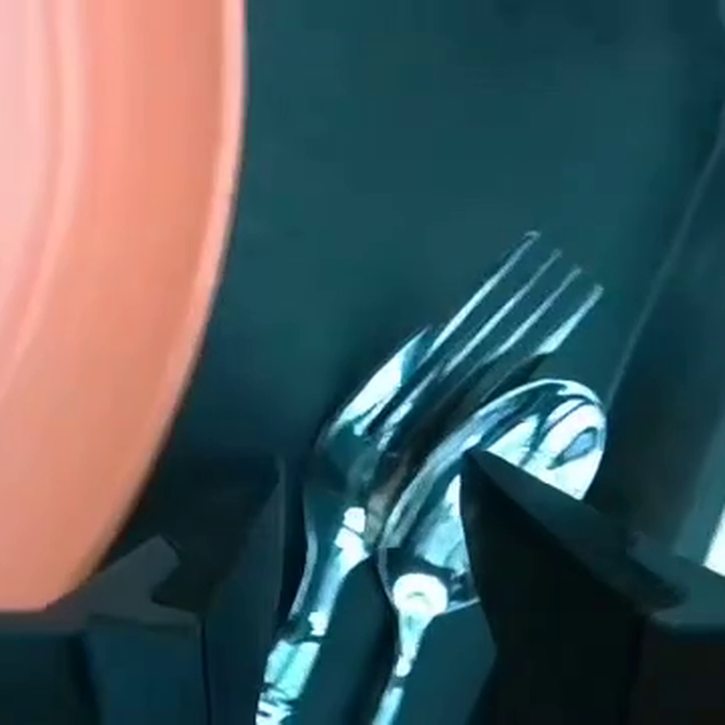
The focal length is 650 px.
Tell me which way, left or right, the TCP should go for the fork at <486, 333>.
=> right
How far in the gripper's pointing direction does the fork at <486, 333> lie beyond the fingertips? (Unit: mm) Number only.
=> 34
